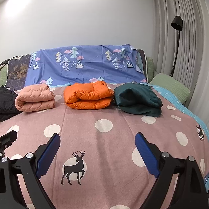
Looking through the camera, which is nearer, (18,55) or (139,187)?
(139,187)

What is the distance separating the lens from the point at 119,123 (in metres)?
0.406

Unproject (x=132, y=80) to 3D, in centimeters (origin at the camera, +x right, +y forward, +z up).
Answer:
(32.3, 114.0, 27.7)

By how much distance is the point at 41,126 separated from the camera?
0.362m

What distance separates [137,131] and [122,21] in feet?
4.677

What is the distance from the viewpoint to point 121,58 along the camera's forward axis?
1119mm

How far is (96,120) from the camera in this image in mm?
419

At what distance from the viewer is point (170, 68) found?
105.6cm

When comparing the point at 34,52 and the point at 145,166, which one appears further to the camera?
the point at 34,52

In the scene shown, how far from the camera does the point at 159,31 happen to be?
1045 millimetres

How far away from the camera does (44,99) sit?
44.5 centimetres

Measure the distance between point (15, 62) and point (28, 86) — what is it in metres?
1.046

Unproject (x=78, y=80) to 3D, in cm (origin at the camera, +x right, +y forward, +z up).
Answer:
(-27.9, 105.6, 25.6)

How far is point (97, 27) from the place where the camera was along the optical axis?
1051mm

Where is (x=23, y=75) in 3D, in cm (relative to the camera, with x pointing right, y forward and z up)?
(-103.4, 97.2, 38.7)

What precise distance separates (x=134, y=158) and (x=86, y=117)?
265mm

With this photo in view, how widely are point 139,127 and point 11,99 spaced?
0.681m

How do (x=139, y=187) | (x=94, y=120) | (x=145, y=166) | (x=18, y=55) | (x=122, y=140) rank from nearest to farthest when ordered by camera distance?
(x=139, y=187) < (x=145, y=166) < (x=122, y=140) < (x=94, y=120) < (x=18, y=55)

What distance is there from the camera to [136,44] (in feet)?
4.003

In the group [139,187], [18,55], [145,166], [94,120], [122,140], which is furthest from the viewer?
[18,55]

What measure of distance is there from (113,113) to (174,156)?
1.088ft

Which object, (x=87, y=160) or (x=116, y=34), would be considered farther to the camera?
(x=116, y=34)

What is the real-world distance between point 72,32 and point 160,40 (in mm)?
1198
